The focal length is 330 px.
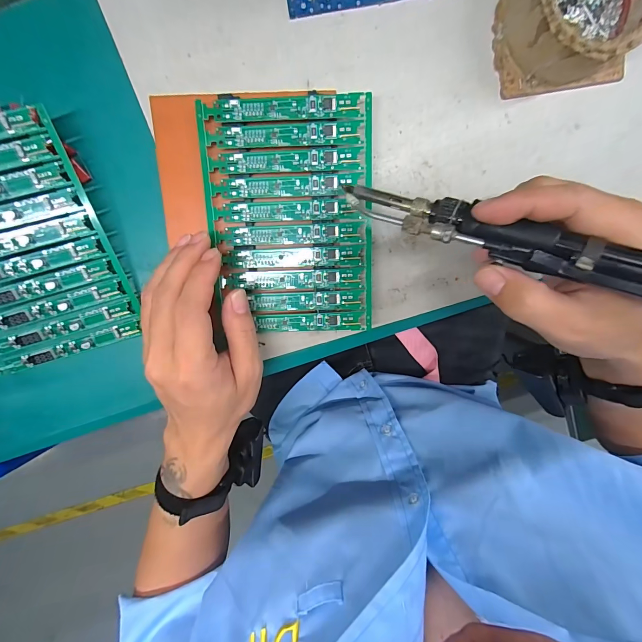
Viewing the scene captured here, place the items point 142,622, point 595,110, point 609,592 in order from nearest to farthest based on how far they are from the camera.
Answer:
point 609,592 → point 595,110 → point 142,622

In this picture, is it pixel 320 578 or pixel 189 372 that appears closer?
pixel 189 372

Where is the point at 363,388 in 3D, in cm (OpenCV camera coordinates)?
(5.5, 8.9, 42.8)

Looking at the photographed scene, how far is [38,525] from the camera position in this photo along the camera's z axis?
1.128m

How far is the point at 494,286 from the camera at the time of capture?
182mm

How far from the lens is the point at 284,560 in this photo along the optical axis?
25.3 centimetres

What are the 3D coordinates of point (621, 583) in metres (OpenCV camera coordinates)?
(0.167, 0.146, 0.181)

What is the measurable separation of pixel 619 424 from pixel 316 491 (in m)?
0.283

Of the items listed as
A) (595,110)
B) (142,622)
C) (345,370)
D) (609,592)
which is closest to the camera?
(609,592)

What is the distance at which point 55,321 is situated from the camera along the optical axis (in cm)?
25.1

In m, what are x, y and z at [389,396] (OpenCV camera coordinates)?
(0.083, 0.091, 0.395)

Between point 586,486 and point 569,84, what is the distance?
293 millimetres

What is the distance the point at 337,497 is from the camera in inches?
12.28

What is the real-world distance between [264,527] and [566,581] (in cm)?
22.2

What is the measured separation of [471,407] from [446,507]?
4.86 inches

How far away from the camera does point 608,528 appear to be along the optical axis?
212mm

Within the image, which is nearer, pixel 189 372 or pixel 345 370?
pixel 189 372

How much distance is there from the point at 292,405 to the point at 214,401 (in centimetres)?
26.3

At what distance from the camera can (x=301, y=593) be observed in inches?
8.69

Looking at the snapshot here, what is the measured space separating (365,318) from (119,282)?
0.636ft

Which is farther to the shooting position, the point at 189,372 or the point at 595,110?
the point at 595,110

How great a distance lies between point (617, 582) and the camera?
0.182 metres

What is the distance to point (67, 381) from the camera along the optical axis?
27.3cm
